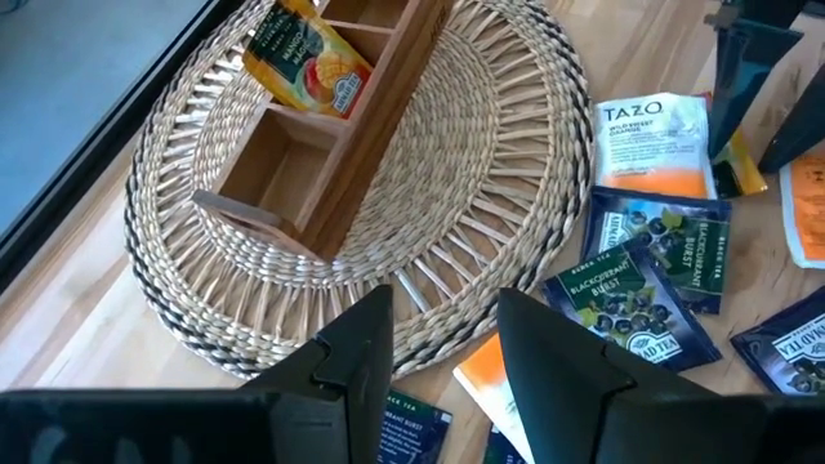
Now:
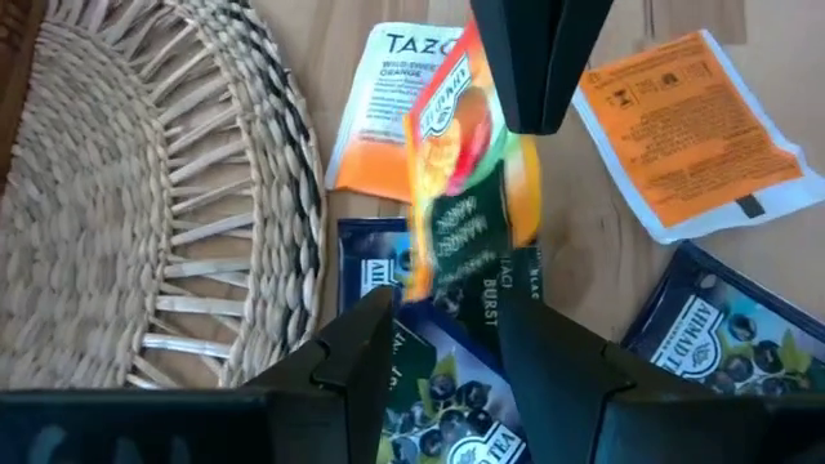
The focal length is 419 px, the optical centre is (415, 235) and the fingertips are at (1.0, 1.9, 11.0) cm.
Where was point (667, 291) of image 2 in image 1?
[807, 305]
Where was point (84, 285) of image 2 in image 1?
[435, 177]
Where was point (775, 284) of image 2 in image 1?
out of view
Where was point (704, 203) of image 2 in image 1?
out of view
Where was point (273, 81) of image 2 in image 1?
[579, 101]
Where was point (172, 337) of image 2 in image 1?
[476, 221]
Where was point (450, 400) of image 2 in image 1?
[644, 309]
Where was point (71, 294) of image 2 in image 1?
[426, 180]
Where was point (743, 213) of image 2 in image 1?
out of view
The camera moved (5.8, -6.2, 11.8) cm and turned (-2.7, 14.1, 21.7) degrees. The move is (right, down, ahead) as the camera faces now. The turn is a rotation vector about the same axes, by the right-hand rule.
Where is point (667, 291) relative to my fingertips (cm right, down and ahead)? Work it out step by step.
Same point in image 1: (807, 305)
Lens distortion: small
Without the rotation = (807, 305) rotated by (2.7, -14.1, -21.7) degrees = (644, 168)
Disparity in y = 168 - 291 = -123 px
Pixels from centre = 168 - 235 = -67 px
Depth = (focal length * move down - pixels from centre * move ahead) / disparity = (419 * (-6.2) - (-67) * 11.8) / (-123) = (-2597.8 - (-790.6)) / (-123) = -1807.2 / (-123) = 14.7 cm
Right of the camera = (x - centre x) * depth / focal length = (667 - 415) * 14.7 / 419 = 8.8 cm
Down from the camera = (y - centre y) * depth / focal length = (291 - 235) * 14.7 / 419 = 2.0 cm
Offset = (right, down, depth) - fingertips = (8.8, 2.0, 14.7) - (1.0, 1.9, 11.0) = (7.8, 0.1, 3.7) cm
Between the fingers? no
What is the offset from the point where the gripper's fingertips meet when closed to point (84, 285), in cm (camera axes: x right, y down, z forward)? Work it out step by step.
Same point in image 1: (435, 177)
Lens distortion: small
Without the rotation = (435, 177) rotated by (2.7, -14.1, -21.7) degrees = (305, 172)
Disparity in x = 305 - 84 = 221 px
Pixels from centre = 305 - 415 = -110 px
Depth = (focal length * move right - pixels from centre * move ahead) / disparity = (419 * 5.8 - (-110) * 11.8) / 221 = (2430.2 - (-1298)) / 221 = 3728.2 / 221 = 16.9 cm
Right of the camera ~ -13.5 cm
Down from the camera ~ 2.0 cm
Offset = (right, down, depth) - fingertips = (-13.5, 2.0, 16.9) - (1.0, 1.9, 11.0) = (-14.5, 0.1, 5.9) cm
Between the fingers? no
